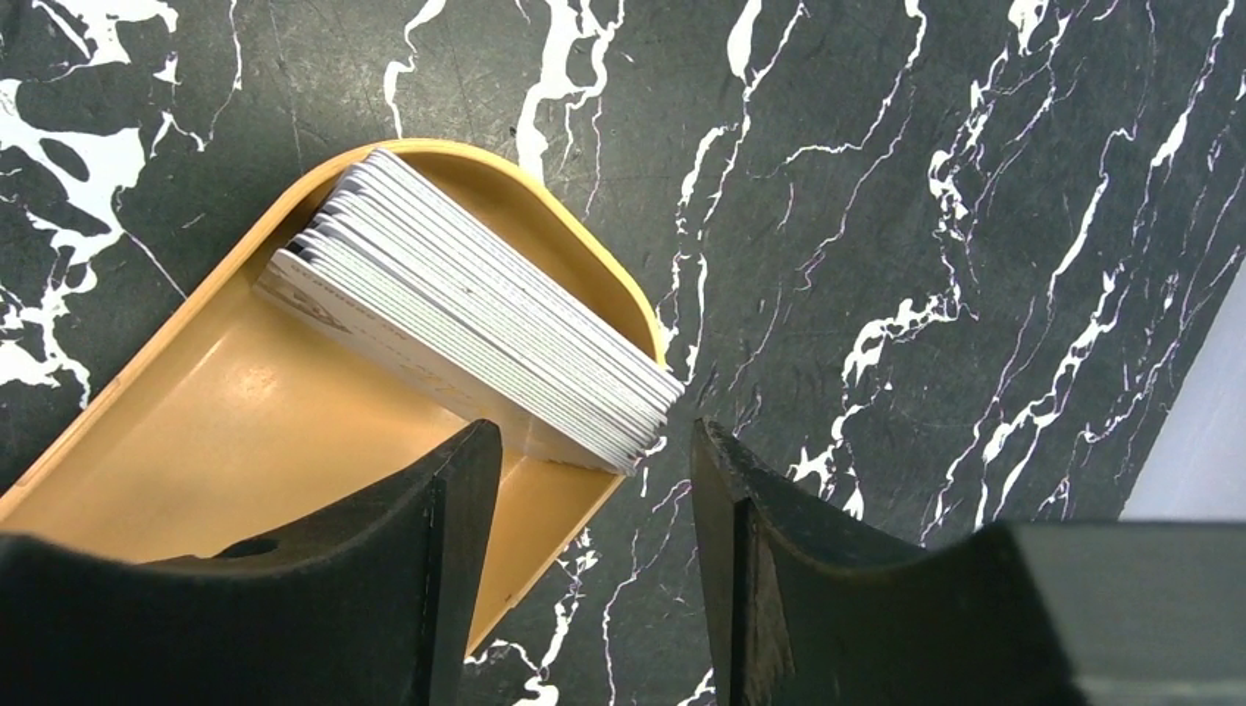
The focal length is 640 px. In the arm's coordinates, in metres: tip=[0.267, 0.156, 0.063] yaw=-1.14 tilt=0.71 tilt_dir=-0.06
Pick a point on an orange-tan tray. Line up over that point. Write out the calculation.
Orange-tan tray: at (249, 422)
Spot straight below the gripper: (590, 434)
Gap right in the picture ≈ -0.076 m
Gap up in the picture ≈ -0.002 m
Picture right, in the arm's axes = (cos(yaw), sin(yaw)) = (cos(-1.14), sin(-1.14)) = (0.418, -0.909)
Picture up, in the arm's axes = (-sin(yaw), cos(yaw)) = (0.909, 0.418)
Move = gap right × picture right + gap up × picture up = -0.076 × (0.418, -0.909) + (-0.002) × (0.909, 0.418) = (-0.034, 0.068) m
Target = tip + move = (0.267, 0.156) + (-0.034, 0.068) = (0.233, 0.224) m
Length of the move = √((-0.034)² + 0.068²) = 0.076 m
Lined up already (within 0.02 m)? 0.076 ≥ 0.02, so no
